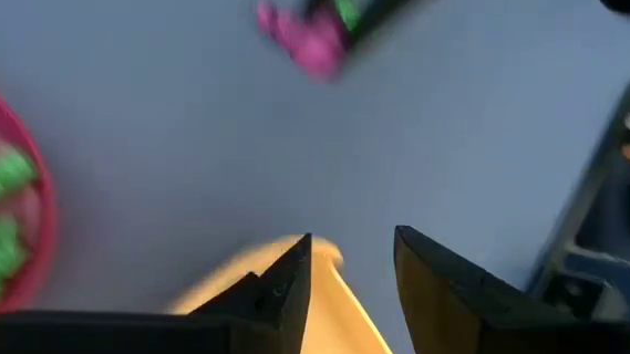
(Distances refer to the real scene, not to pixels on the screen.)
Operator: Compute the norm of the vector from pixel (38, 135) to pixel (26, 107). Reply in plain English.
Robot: Close to 13 millimeters.
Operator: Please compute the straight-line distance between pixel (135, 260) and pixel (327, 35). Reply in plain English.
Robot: I get 143 millimeters.
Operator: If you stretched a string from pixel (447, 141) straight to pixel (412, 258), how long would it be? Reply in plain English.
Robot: That's roughly 200 millimeters.
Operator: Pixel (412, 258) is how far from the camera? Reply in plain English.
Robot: 88 millimeters or so.
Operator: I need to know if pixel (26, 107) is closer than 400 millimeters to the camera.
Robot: yes
